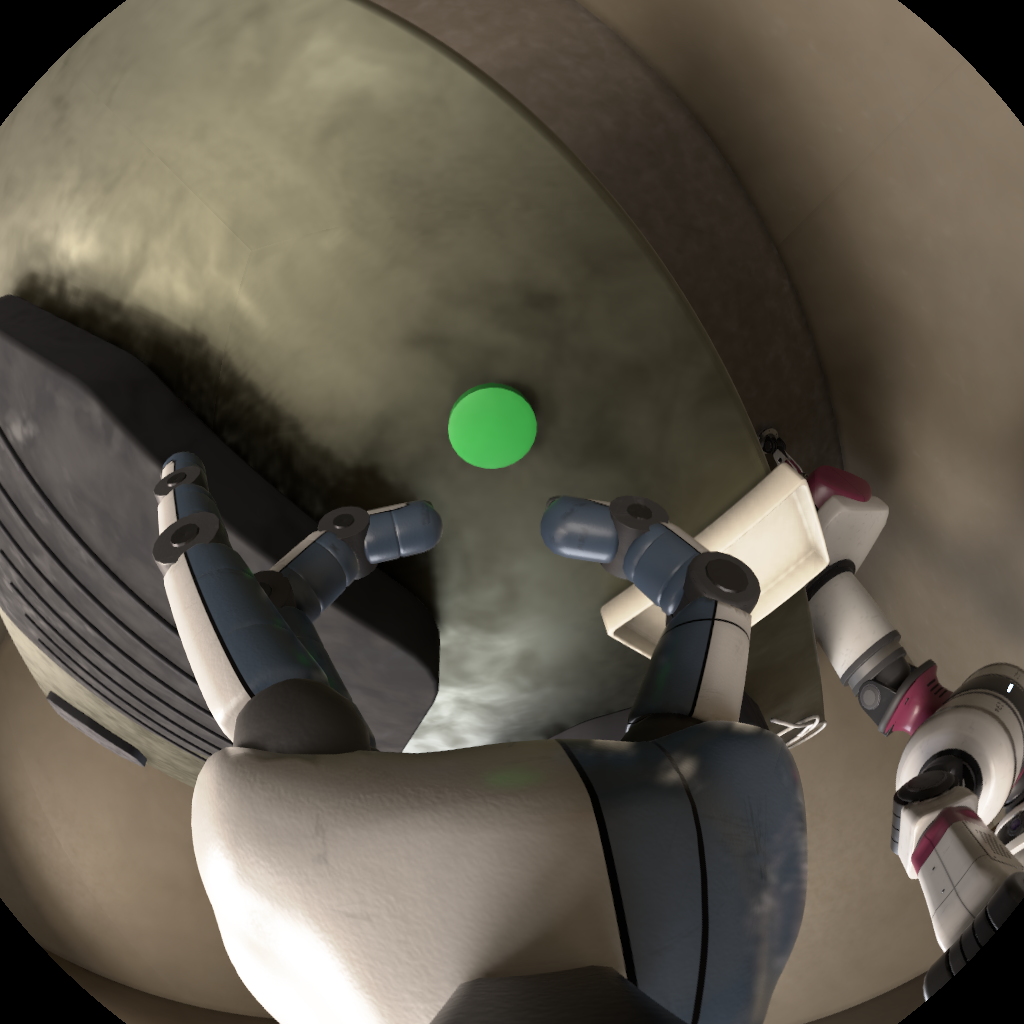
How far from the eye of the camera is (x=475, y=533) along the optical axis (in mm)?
235

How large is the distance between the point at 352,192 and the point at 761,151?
971mm

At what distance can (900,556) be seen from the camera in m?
0.994

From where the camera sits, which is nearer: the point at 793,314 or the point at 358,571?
the point at 358,571

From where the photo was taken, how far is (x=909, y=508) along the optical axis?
809mm

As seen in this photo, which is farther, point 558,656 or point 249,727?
point 558,656

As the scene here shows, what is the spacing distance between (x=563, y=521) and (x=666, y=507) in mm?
150

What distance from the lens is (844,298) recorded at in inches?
23.87

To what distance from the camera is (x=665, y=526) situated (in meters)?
0.107

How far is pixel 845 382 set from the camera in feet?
2.770

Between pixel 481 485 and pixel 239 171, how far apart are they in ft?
0.717

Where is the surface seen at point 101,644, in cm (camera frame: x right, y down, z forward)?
(-41.9, 13.5, 21.5)

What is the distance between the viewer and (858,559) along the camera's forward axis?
634mm

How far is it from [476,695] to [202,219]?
427 millimetres

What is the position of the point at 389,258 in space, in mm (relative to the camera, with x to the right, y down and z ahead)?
(-55, -113, 141)

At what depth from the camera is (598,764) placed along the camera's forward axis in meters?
0.032

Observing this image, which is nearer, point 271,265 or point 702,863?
point 702,863

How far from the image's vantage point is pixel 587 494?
225 mm

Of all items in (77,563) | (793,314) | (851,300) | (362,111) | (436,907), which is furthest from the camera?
(793,314)

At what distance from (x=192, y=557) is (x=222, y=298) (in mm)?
166

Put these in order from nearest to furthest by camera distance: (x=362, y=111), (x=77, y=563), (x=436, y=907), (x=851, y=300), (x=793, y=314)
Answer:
(x=436, y=907) → (x=362, y=111) → (x=77, y=563) → (x=851, y=300) → (x=793, y=314)

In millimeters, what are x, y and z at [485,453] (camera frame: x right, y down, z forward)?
(-13, -30, 194)

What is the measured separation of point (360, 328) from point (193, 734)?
54.2 cm
